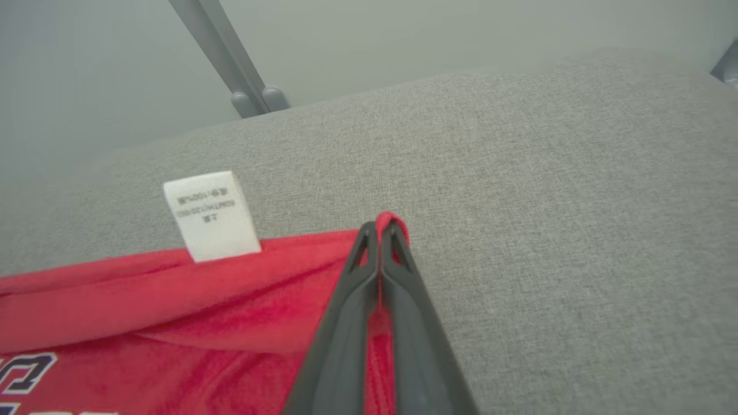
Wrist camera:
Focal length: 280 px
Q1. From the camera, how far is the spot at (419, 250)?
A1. 16.2 cm

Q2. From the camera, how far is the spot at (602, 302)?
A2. 13.3 cm

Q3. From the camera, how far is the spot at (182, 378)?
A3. 13.3 cm

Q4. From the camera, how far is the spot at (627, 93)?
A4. 21.1 cm

